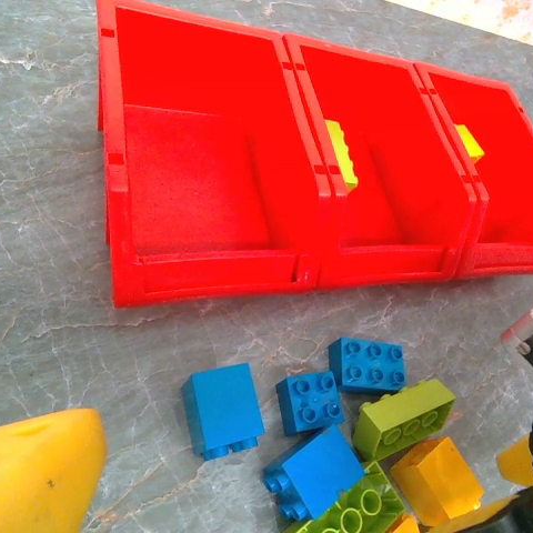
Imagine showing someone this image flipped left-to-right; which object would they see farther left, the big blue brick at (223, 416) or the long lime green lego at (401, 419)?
the long lime green lego
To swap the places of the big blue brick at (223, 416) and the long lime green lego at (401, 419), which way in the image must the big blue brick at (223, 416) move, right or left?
right
